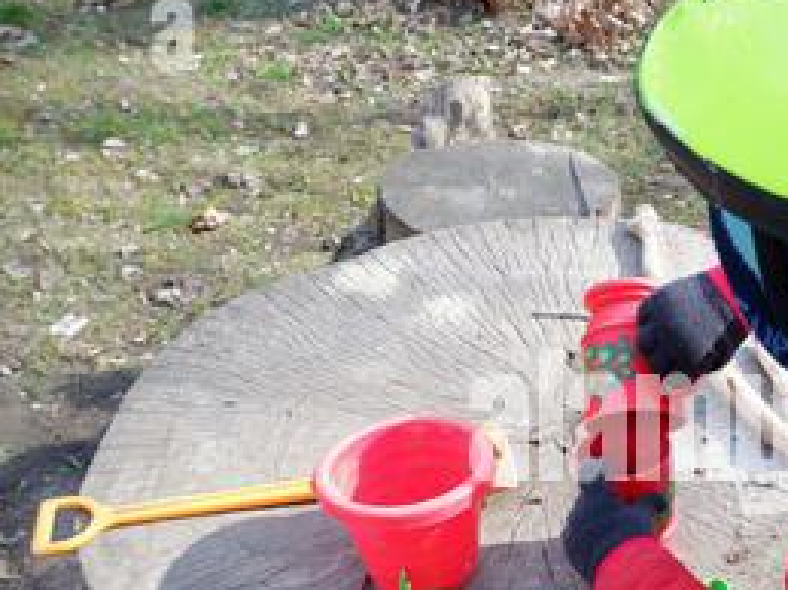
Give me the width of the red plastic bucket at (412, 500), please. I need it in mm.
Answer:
That'd be about 116 millimeters.
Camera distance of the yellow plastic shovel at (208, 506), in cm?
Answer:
That's 139.6 centimeters.
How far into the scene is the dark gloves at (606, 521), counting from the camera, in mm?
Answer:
Its depth is about 1294 millimeters.
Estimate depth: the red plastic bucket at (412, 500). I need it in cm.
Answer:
The red plastic bucket at (412, 500) sits about 135.6 centimeters away.
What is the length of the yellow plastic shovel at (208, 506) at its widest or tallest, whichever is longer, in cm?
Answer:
Approximately 34.6 centimeters.
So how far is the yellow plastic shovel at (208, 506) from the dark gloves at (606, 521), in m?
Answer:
Approximately 0.305 meters.
